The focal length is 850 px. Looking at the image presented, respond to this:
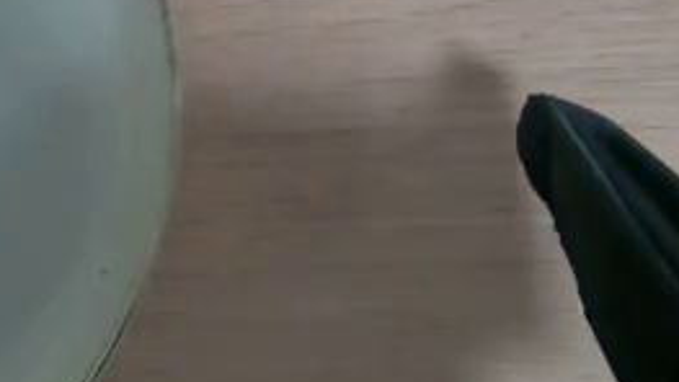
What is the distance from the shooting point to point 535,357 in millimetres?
140

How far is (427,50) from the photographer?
0.490 feet

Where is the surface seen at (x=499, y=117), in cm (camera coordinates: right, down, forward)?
(2.5, -1.2, 14.8)

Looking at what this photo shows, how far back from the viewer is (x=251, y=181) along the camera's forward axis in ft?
0.462

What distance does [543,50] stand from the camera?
15.1 centimetres

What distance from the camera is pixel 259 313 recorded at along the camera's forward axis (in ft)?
0.447

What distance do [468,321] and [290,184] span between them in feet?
0.111

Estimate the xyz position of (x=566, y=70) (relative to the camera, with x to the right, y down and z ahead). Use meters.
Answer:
(0.036, -0.020, 0.151)

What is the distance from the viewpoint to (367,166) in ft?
0.471

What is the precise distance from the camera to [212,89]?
0.143 metres

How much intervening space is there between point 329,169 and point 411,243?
17mm

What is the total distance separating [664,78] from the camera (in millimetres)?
152

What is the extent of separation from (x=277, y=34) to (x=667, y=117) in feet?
0.207

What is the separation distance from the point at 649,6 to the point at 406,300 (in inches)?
2.54

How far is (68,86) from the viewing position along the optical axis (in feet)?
0.460

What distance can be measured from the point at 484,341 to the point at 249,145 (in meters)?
0.047

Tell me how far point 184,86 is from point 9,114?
0.031 metres

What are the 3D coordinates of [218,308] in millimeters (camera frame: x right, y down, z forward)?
(-19, 18, 136)
